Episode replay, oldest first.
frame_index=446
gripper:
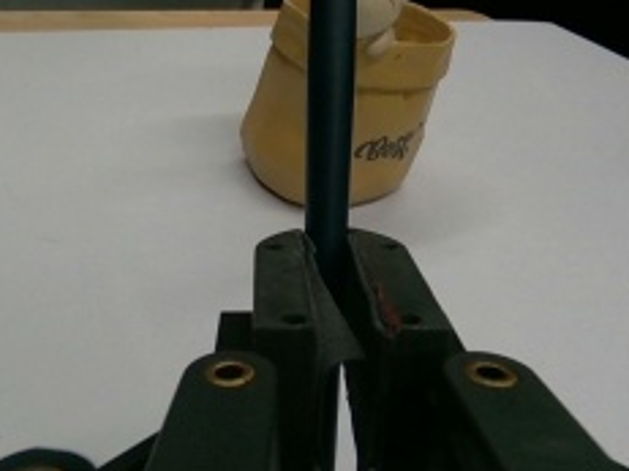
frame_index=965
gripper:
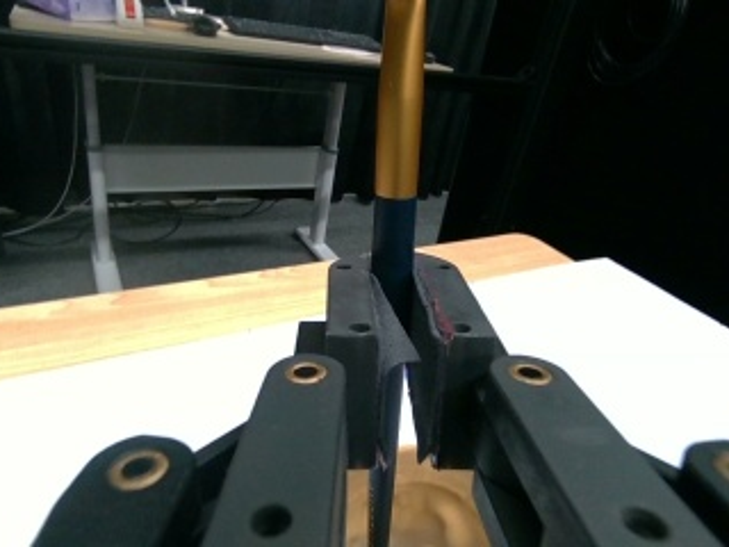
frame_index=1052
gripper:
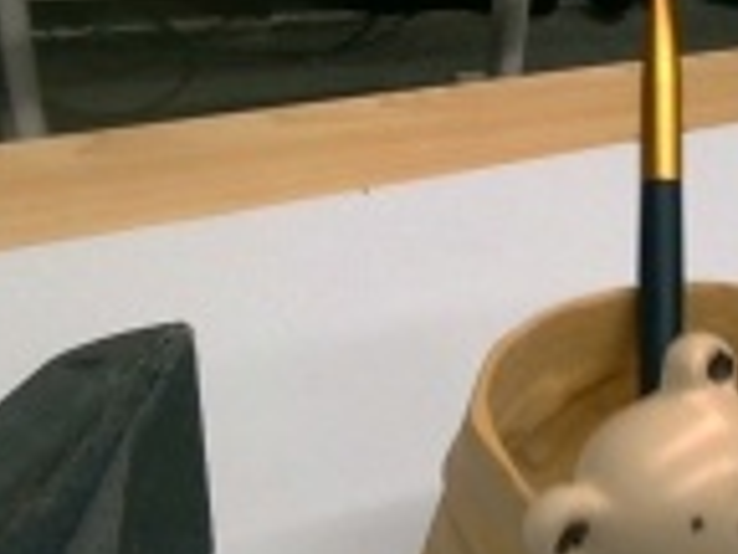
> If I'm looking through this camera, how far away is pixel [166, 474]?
9.0 cm
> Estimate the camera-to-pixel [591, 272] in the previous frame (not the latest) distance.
49.8 cm
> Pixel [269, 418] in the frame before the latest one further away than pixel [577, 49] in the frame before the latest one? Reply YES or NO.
NO
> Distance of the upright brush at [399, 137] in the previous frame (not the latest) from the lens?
8.9 cm
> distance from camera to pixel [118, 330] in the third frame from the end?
18.7 cm
